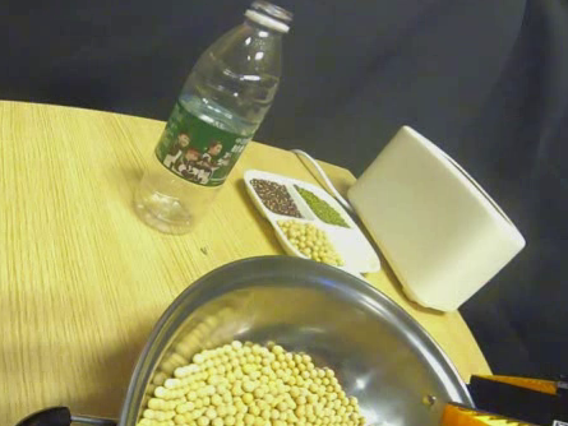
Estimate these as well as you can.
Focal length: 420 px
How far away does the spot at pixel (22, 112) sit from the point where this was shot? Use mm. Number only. 352
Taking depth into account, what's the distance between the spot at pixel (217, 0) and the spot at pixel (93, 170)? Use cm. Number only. 31.0
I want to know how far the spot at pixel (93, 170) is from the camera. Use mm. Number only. 323
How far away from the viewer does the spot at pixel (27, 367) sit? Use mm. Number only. 153
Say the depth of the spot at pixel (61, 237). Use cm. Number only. 23.8
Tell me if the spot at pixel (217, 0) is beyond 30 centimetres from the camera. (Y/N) Y.
